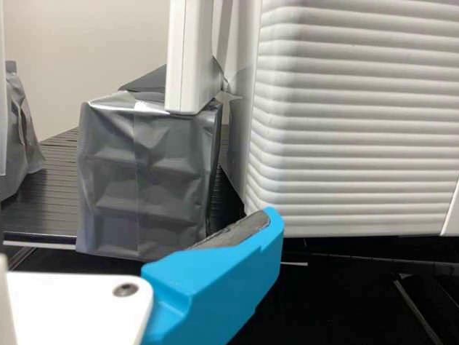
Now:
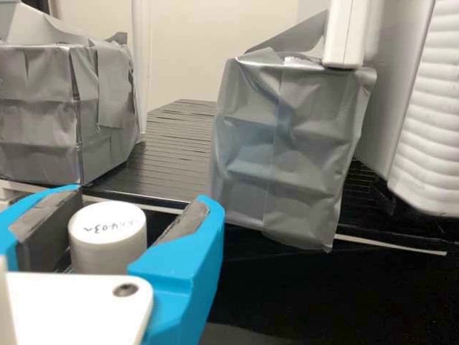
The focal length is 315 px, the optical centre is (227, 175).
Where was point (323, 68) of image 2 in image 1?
[169, 113]
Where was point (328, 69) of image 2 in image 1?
[172, 114]
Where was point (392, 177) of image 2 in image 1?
[245, 203]
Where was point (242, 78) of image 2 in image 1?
[98, 121]
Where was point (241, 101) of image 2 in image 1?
[99, 142]
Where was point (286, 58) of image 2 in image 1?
[137, 103]
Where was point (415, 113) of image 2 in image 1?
[252, 149]
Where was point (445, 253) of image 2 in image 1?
[306, 264]
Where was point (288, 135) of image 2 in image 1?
[148, 171]
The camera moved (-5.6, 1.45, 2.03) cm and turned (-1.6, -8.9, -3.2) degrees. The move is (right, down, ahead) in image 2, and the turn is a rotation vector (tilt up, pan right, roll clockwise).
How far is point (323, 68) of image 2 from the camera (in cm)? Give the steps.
In image 1: (169, 113)
Lens distortion: small
Corrected for the turn = (169, 113) rotated by (1.6, 8.9, 3.2) degrees = (222, 103)
Parallax in x = 222 - 323 = -101 px
Pixels from centre = 222 - 227 = -5 px
Depth = (focal length * move right - pixels from centre * move ahead) / parallax = (315 * (-5.6) - (-5) * 2.03) / (-101) = (-1764 - (-10.15)) / (-101) = -1753.85 / (-101) = 17.4 cm
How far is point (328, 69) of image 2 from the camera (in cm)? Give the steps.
In image 1: (172, 114)
Lens distortion: small
Corrected for the turn = (172, 114) rotated by (1.6, 8.9, 3.2) degrees = (225, 104)
Parallax in x = 225 - 328 = -103 px
Pixels from centre = 225 - 227 = -2 px
Depth = (focal length * move right - pixels from centre * move ahead) / parallax = (315 * (-5.6) - (-2) * 2.03) / (-103) = (-1764 - (-4.06)) / (-103) = -1759.94 / (-103) = 17.1 cm
